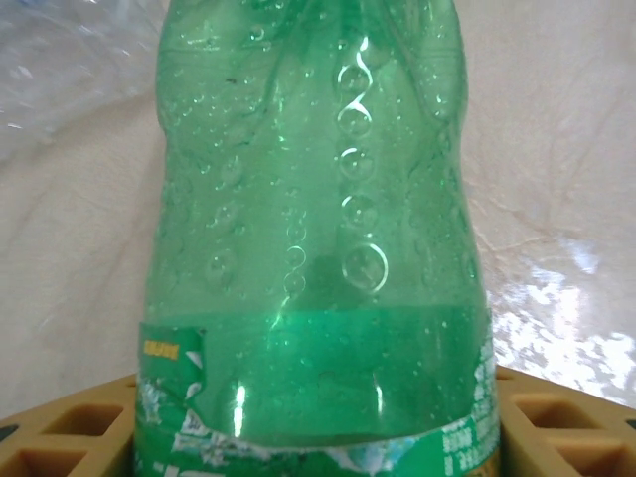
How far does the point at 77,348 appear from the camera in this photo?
0.416 ft

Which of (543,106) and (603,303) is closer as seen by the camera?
(603,303)

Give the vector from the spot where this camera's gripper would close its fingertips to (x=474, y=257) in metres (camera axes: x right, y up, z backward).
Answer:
(0.049, 0.027, -0.025)

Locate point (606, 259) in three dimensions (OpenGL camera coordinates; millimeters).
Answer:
(89, -7, -117)

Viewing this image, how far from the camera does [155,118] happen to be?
0.153 meters

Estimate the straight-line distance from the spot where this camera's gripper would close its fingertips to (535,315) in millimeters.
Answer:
68

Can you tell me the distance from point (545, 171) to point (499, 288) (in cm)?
4.4

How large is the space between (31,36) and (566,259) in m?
0.229

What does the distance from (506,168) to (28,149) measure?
183mm

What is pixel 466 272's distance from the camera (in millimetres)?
113

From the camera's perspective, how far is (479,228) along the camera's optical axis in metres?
0.124

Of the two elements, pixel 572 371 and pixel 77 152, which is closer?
pixel 572 371

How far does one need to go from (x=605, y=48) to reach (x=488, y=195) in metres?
0.075

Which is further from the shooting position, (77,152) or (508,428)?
(77,152)

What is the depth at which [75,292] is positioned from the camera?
13.3cm

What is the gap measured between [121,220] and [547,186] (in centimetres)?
14.8

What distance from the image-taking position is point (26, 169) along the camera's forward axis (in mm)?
152

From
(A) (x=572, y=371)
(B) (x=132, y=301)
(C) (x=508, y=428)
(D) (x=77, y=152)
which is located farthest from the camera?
(D) (x=77, y=152)

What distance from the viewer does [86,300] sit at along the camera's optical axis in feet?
0.432

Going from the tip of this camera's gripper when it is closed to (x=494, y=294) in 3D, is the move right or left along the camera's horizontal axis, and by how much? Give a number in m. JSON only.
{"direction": "right", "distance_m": 0.054}

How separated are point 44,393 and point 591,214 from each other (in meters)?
0.184

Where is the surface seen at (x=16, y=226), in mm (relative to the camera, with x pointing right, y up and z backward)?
(-112, 4, -144)

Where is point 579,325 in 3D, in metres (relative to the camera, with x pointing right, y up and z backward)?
(0.077, -0.026, -0.112)

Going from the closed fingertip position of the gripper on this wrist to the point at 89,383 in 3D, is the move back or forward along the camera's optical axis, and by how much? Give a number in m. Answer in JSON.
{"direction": "forward", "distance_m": 0.029}

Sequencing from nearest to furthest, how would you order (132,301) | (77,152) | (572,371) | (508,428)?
(508,428)
(572,371)
(132,301)
(77,152)

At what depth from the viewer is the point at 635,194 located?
12.2 centimetres

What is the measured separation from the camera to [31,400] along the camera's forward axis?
123mm
